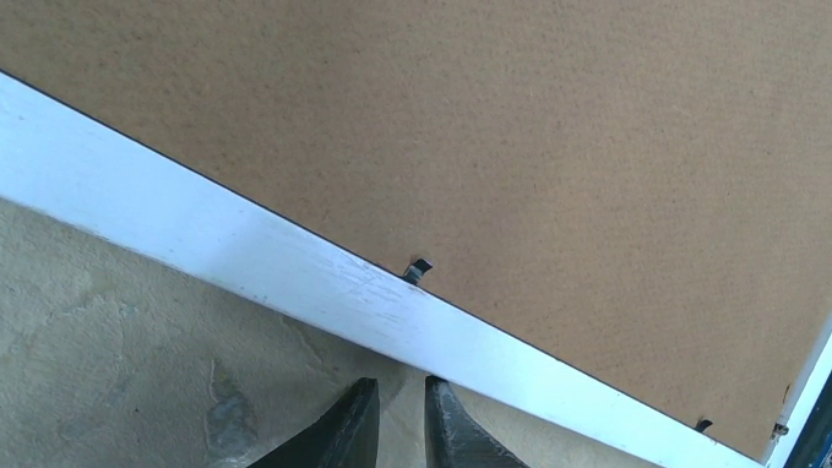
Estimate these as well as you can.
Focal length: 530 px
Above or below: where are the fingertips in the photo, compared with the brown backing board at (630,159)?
Below
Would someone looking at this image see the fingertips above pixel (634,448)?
Yes
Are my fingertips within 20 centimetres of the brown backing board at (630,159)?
Yes
